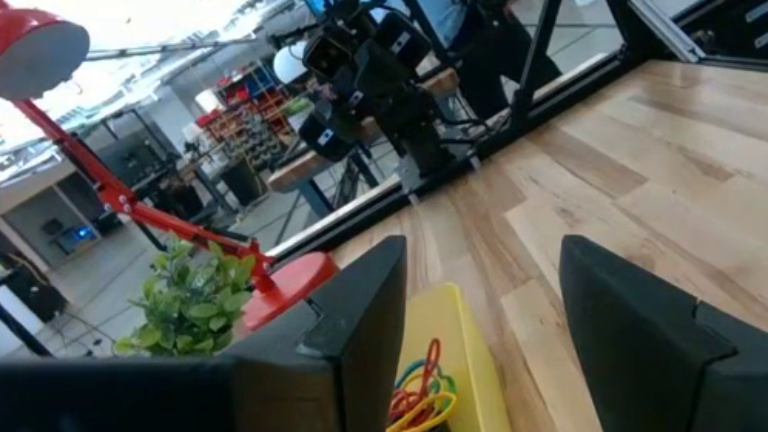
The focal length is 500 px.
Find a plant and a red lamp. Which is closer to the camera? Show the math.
Plant: pixel (195, 295), depth ~ 48.2 cm
Red lamp: pixel (31, 45), depth ~ 58.1 cm
Depths: 48.2 < 58.1
Closer to the camera: plant
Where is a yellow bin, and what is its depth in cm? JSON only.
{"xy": [438, 315], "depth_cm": 37.4}
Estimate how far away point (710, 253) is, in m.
0.336
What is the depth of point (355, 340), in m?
0.065
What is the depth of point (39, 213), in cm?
413.6
